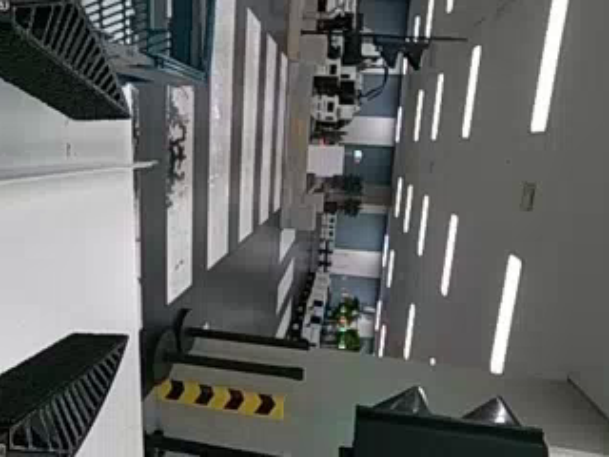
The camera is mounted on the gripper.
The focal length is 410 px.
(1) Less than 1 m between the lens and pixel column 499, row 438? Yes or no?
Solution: no
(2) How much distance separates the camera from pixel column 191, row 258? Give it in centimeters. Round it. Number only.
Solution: 287
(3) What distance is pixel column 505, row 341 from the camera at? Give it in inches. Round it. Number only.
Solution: 160
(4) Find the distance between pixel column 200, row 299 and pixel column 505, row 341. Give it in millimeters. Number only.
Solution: 2900
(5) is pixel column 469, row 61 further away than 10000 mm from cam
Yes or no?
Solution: no
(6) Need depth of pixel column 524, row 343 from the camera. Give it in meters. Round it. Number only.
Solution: 3.69
